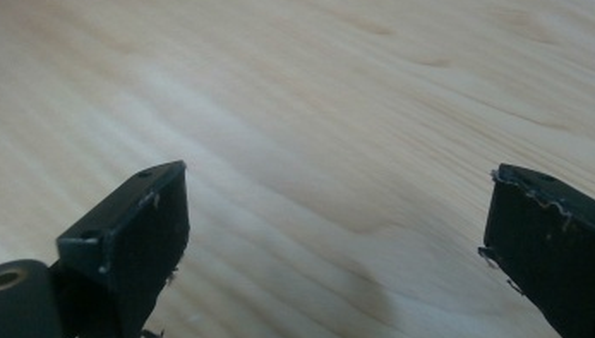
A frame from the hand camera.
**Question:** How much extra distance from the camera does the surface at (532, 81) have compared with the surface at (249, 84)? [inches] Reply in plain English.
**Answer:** The difference in camera distance, the surface at (532, 81) minus the surface at (249, 84), is 1 inch.

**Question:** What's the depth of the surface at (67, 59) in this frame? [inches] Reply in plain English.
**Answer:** From the look of it, the surface at (67, 59) is 6 inches from the camera.

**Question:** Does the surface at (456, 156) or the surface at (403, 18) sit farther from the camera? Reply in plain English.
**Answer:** Of the surface at (456, 156) and the surface at (403, 18), the more distant from the viewpoint is the surface at (403, 18).

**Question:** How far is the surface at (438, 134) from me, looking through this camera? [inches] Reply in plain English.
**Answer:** From where the picture was taken, the surface at (438, 134) is about 6 inches away.

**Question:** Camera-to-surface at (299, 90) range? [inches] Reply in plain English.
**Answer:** The camera is separated from the surface at (299, 90) by 6 inches.

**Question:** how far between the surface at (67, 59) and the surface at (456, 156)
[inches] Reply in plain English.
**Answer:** The actual distance between the surface at (67, 59) and the surface at (456, 156) is close to 7 inches.

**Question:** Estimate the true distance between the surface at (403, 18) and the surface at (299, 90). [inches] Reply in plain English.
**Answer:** In the real scene, the surface at (403, 18) and the surface at (299, 90) are separated by 3 inches, point to point.

